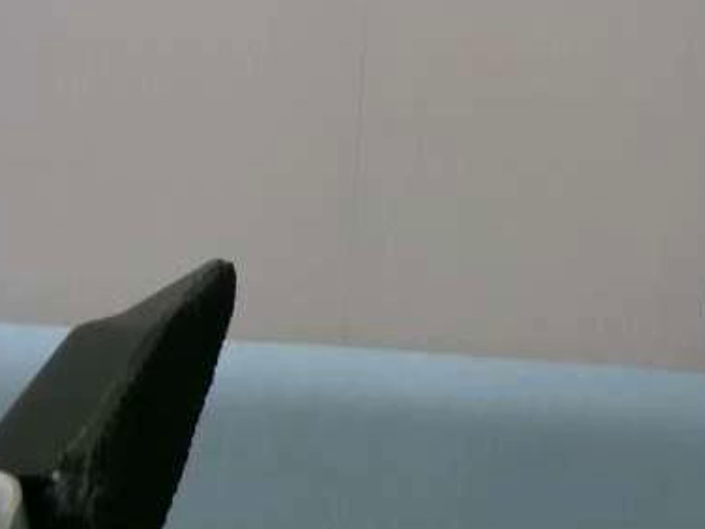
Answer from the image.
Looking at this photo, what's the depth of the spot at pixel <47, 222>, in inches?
30.2
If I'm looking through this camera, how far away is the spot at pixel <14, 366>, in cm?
64.4
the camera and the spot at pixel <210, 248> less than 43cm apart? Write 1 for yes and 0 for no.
0
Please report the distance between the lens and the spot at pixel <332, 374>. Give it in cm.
69.1
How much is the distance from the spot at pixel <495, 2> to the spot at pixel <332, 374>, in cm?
43.4
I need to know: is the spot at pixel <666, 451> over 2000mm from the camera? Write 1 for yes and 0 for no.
0
